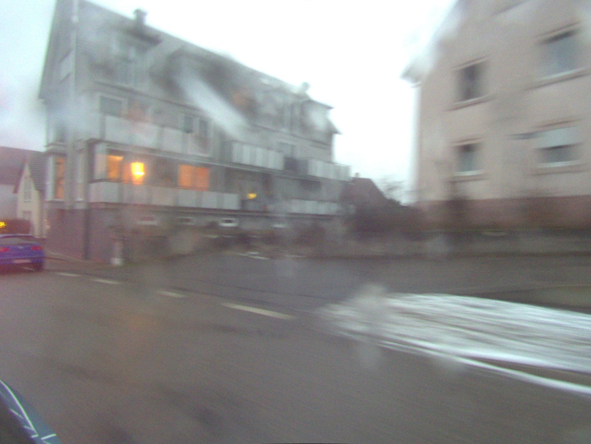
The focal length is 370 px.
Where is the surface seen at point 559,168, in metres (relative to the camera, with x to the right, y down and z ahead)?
(7.51, -1.47, 10.19)

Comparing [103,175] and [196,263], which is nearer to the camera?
[196,263]

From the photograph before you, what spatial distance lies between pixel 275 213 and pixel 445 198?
478 inches

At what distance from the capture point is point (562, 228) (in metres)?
9.24

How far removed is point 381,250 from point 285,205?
637 inches

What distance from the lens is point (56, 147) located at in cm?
2031

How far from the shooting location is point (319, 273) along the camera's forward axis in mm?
10041

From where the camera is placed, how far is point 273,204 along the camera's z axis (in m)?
23.4

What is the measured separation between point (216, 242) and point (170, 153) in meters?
6.03

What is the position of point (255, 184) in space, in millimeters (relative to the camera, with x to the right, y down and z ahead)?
(-2720, -2484, 25340)

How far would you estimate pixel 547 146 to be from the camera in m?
10.6

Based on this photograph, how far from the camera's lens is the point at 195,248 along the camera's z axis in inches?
632

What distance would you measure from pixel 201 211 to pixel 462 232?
1374 centimetres

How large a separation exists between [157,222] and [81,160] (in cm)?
490

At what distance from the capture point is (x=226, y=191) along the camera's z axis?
77.1 feet

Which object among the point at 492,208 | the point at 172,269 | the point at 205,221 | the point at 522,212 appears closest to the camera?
the point at 522,212

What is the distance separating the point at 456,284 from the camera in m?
7.02

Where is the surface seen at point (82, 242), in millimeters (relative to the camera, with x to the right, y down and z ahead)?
(-10156, 959, 18050)

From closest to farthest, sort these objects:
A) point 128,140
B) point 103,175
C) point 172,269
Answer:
1. point 172,269
2. point 103,175
3. point 128,140

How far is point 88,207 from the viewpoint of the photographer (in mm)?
18122

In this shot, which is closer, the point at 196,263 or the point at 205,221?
the point at 196,263

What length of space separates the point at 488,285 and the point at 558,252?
156 inches

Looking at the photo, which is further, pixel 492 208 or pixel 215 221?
pixel 215 221
